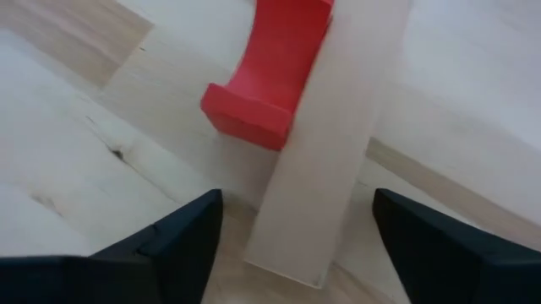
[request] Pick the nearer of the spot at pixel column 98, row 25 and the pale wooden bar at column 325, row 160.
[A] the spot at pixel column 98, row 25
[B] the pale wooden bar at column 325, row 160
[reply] B
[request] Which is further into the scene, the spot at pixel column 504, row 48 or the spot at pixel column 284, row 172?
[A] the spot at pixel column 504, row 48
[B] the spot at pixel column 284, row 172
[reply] A
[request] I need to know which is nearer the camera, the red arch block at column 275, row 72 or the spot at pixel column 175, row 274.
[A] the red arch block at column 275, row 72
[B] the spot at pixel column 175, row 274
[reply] B
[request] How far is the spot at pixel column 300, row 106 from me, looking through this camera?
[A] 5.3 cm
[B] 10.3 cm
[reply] B
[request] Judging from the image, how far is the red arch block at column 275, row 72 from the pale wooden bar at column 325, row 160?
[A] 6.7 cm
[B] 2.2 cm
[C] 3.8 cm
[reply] C
